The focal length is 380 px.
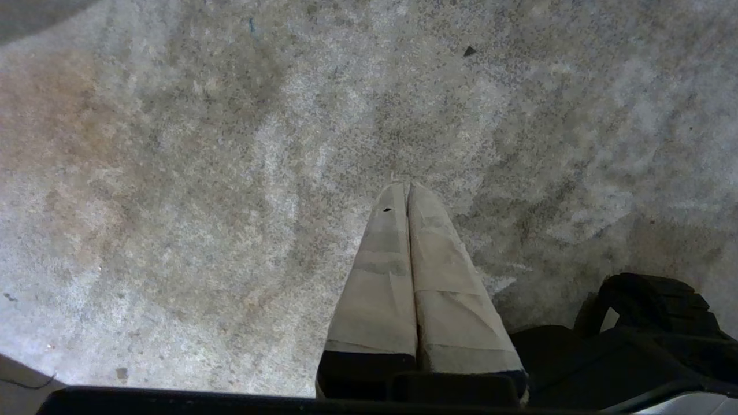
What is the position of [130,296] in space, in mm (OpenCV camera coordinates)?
(-337, 125, 524)

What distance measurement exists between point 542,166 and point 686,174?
0.579 feet

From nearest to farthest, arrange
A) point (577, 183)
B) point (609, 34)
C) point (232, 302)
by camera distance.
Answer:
point (609, 34), point (577, 183), point (232, 302)

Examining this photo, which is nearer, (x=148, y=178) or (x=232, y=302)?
(x=148, y=178)

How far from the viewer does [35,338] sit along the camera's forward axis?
0.549 metres

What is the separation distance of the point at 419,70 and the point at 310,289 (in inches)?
12.31

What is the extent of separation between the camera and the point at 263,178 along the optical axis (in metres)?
0.473

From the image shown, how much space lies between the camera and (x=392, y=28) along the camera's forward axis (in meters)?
0.422

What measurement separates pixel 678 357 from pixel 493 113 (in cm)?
29.4

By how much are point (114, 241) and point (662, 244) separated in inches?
28.51

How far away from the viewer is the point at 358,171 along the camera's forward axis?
1.532ft

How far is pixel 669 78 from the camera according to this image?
0.426 meters

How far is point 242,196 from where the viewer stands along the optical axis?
479mm

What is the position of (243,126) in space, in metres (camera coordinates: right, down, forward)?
(-0.154, -0.099, 0.456)

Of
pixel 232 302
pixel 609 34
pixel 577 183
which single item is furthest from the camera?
pixel 232 302

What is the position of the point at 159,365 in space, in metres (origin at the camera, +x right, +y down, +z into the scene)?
(-0.312, 0.235, 0.552)

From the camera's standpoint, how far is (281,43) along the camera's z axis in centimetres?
43.0

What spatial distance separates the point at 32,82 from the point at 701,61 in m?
0.780

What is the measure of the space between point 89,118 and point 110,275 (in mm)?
214

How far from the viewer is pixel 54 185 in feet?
1.592

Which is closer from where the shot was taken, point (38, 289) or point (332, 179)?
point (332, 179)

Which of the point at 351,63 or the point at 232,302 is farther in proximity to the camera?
the point at 232,302

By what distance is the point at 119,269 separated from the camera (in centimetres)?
51.4
